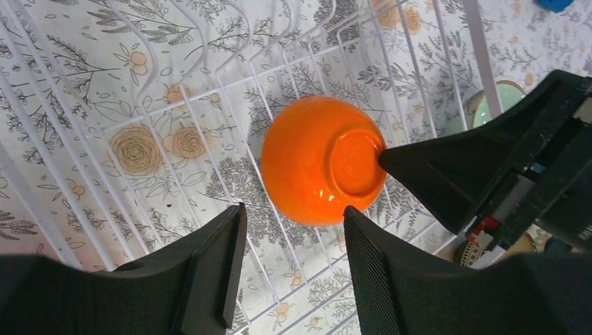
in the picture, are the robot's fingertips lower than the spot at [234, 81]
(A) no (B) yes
(B) yes
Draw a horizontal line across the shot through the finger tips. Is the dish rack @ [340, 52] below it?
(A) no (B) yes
(A) no
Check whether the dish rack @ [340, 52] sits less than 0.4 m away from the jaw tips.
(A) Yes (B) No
(A) Yes
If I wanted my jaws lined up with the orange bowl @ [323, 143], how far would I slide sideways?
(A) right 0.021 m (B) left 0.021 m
(A) right 0.021 m
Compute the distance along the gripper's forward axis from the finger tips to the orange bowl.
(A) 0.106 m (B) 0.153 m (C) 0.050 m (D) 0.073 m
(D) 0.073 m
